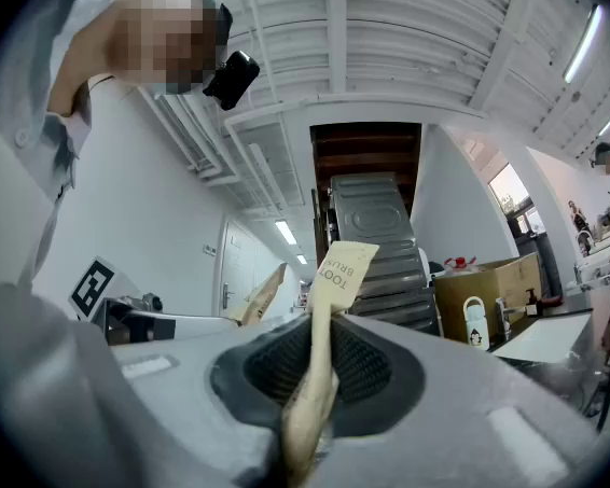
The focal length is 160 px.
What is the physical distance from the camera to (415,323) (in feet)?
2.39

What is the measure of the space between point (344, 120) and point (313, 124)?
11.89 inches

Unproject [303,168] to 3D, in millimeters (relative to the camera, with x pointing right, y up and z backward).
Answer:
(-29, 915, -1858)

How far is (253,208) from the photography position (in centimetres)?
259.2

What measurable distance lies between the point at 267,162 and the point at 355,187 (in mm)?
1212

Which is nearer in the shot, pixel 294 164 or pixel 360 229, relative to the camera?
pixel 360 229

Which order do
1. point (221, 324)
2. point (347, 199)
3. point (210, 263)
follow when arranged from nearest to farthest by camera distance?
1. point (221, 324)
2. point (347, 199)
3. point (210, 263)

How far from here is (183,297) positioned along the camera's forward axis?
138.1 cm

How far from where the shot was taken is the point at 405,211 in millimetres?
936

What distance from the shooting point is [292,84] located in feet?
3.70

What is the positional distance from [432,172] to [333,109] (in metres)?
1.34

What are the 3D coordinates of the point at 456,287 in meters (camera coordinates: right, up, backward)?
(0.924, -0.283, -0.755)

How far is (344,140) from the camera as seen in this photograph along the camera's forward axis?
1509mm

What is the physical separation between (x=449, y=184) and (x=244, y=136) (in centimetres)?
231.0

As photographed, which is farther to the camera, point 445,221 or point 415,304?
point 445,221

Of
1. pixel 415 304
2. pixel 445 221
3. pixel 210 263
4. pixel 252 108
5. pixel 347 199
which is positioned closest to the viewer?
pixel 415 304

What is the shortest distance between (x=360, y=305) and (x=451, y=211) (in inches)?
57.82

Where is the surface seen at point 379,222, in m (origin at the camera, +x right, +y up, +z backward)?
(0.463, 0.131, -0.939)

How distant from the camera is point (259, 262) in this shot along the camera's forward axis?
314.6cm

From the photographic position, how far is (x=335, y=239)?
101.2cm

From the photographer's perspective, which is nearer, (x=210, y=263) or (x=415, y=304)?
(x=415, y=304)

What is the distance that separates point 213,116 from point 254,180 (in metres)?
0.97

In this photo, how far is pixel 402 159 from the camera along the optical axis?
1584 mm
